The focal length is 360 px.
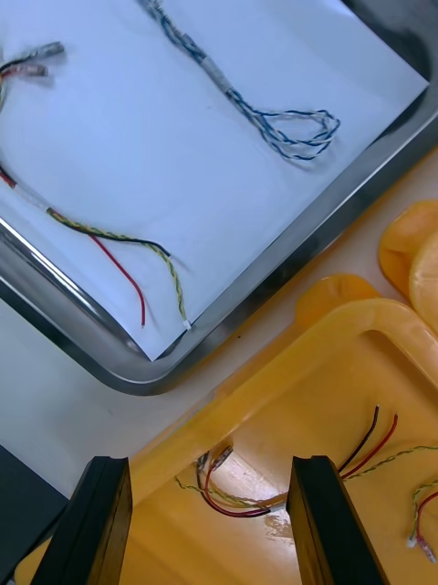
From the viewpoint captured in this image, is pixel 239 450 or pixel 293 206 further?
pixel 239 450

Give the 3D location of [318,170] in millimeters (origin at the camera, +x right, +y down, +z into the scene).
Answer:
(58, -65, 191)

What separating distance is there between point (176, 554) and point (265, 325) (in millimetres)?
224

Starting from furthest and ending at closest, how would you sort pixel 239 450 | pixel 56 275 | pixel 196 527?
pixel 196 527 > pixel 239 450 > pixel 56 275

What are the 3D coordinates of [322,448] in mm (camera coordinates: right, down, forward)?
(78, 109, 251)

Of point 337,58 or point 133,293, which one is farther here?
point 133,293

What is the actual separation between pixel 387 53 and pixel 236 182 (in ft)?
0.304

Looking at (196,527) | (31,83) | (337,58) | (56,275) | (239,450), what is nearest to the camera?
(337,58)

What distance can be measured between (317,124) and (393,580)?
1.114 feet

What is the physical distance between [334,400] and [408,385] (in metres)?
0.047

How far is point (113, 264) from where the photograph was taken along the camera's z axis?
228 millimetres

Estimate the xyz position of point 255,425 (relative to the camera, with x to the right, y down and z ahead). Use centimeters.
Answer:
(3.2, 9.4, 25.2)

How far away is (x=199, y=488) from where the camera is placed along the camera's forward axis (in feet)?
0.904

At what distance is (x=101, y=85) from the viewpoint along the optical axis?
0.196 m

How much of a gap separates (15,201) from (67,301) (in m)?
0.070

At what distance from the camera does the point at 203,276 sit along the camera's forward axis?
0.724 feet

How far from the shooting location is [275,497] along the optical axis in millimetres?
270

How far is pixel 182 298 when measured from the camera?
22.6 centimetres

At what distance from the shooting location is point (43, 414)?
0.281 meters

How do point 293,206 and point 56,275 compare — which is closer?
point 293,206

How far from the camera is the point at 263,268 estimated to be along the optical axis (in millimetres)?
196

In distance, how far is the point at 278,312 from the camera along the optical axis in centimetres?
22.6

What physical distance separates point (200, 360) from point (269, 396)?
0.181 feet
